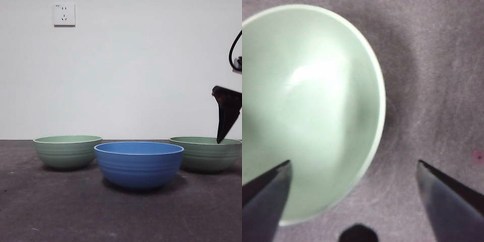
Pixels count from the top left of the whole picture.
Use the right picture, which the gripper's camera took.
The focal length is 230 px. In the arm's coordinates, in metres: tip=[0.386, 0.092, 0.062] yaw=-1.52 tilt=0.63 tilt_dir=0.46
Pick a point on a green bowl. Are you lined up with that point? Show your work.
Green bowl: at (285, 111)
Going straight down, the gripper lands at: (357, 166)
Offset right in the picture ≈ -0.079 m
Offset up in the picture ≈ 0.048 m
Picture right, in the arm's axes = (cos(yaw), sin(yaw)) = (cos(-1.52), sin(-1.52)) = (0.051, -0.999)
Picture up, in the arm's axes = (-sin(yaw), cos(yaw)) = (0.999, 0.051)
Move = offset right × picture right + offset up × picture up = -0.079 × (0.051, -0.999) + 0.048 × (0.999, 0.051) = (0.044, 0.081) m
Target = tip + move = (0.386, 0.092) + (0.044, 0.081) = (0.430, 0.173) m
Distance to move = √(0.044² + 0.081²) = 0.092 m
Lined up (within 0.02 m)? 0.092 ≥ 0.02, so no
